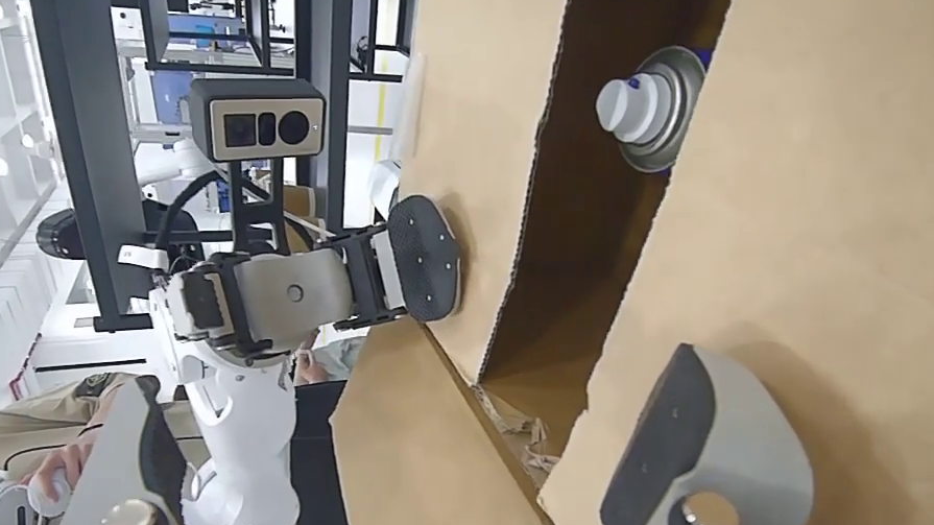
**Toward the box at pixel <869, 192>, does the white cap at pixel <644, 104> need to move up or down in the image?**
down

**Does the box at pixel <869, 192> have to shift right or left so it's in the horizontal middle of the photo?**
left

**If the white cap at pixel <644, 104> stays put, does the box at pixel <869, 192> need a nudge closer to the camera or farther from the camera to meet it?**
farther

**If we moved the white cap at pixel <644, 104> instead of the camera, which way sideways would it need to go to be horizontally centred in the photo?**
left

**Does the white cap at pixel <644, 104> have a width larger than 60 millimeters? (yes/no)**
no

